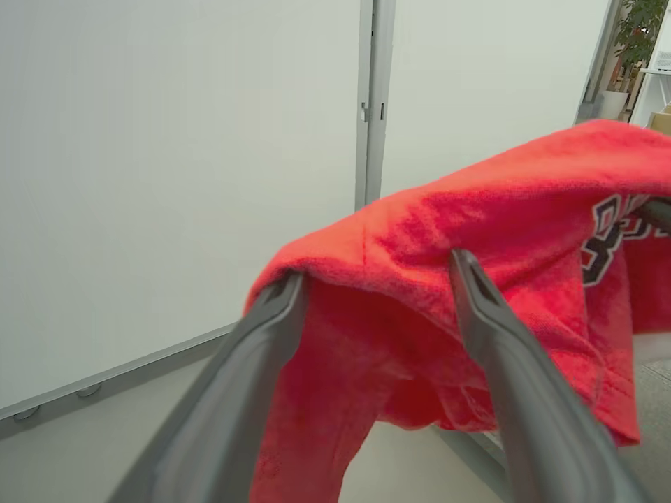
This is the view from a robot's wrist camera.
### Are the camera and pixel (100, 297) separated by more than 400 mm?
yes

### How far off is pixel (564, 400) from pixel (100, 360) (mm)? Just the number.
711

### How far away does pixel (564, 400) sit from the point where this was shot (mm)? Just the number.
58

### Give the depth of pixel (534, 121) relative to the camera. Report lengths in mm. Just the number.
1015

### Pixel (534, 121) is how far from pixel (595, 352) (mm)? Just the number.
1161

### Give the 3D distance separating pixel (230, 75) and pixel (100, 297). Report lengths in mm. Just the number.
395

